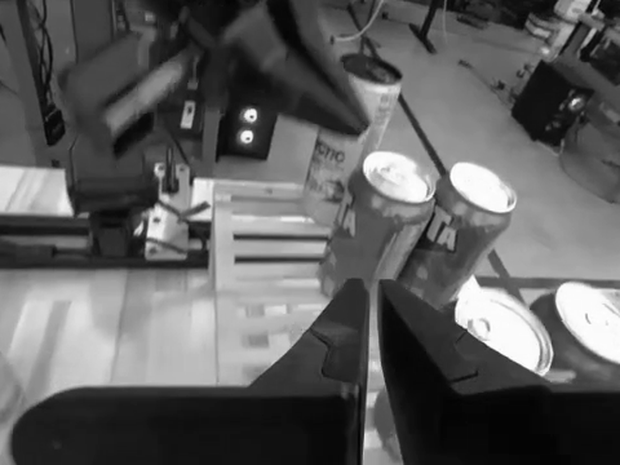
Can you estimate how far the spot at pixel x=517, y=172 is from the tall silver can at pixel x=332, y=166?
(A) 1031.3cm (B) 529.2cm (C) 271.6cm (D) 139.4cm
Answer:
(C)
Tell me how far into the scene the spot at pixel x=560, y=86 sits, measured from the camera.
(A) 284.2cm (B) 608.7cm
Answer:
(A)
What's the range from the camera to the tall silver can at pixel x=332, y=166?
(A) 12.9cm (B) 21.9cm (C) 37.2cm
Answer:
(C)
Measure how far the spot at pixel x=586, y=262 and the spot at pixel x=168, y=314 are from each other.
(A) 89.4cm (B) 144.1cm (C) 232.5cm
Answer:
(C)
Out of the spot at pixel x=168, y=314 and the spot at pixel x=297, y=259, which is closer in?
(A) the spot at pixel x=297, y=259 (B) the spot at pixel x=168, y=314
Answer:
(A)
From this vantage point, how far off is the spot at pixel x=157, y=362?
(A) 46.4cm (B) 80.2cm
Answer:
(A)
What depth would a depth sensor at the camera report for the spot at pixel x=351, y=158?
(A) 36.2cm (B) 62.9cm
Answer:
(A)
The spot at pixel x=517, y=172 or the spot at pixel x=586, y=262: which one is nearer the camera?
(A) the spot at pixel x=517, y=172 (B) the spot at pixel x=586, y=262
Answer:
(B)
